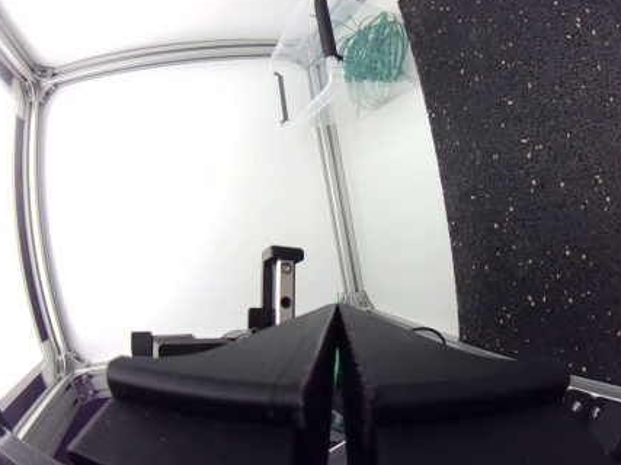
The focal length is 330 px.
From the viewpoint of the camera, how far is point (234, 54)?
72.7cm

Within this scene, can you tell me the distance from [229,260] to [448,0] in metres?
0.676

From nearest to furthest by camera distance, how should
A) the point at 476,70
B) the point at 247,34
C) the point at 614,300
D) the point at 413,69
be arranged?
the point at 614,300, the point at 476,70, the point at 413,69, the point at 247,34

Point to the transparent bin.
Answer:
[309, 85]

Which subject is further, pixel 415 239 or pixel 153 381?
pixel 415 239

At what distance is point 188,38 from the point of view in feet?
2.177

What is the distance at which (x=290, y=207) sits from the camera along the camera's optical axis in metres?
0.801

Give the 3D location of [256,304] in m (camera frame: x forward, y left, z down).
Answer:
(0.771, 0.130, 0.171)

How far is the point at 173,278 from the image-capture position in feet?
2.317

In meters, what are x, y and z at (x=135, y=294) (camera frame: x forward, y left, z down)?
(0.674, 0.401, 0.142)

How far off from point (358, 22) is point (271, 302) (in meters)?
0.491

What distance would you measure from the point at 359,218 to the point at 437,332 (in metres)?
0.329

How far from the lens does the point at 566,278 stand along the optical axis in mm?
289

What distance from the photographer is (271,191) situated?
78.6 centimetres

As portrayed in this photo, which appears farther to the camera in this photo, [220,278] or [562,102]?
[220,278]

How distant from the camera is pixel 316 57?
0.756m

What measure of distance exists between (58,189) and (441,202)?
813 millimetres

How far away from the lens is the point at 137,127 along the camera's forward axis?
67.6cm
